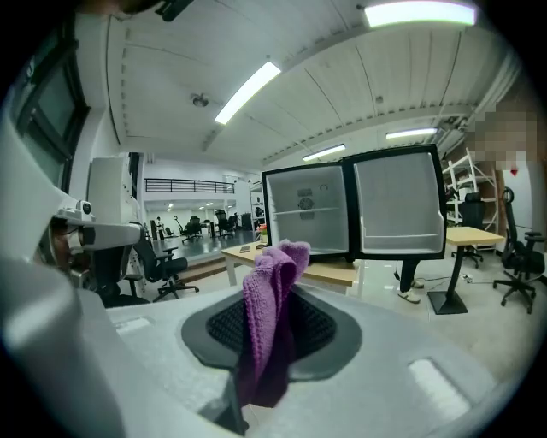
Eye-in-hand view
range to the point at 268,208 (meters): 0.64
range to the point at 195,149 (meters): 2.65
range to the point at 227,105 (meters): 1.29
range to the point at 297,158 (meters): 3.73
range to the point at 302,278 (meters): 0.52
